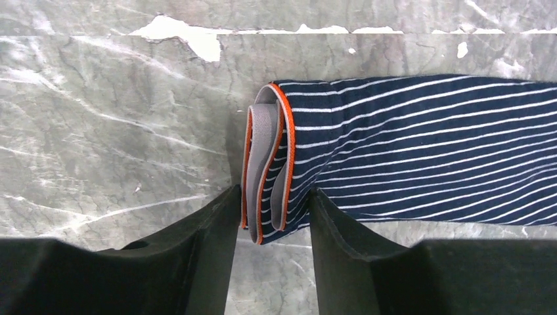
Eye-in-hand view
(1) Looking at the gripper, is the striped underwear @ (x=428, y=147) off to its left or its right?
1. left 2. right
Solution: 2.
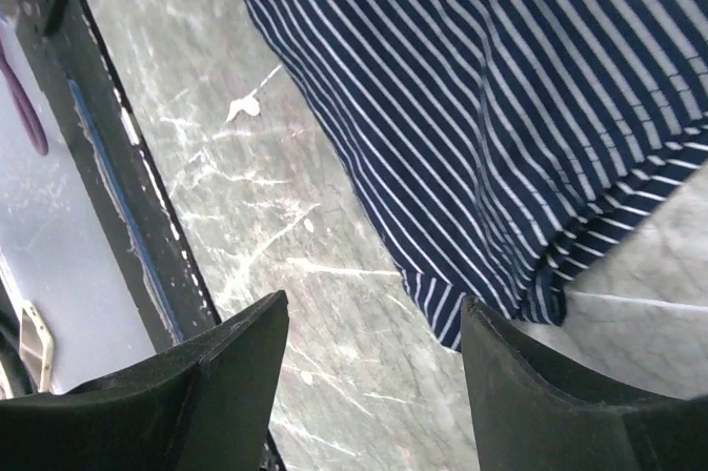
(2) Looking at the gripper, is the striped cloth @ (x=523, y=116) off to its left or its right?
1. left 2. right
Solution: 2.
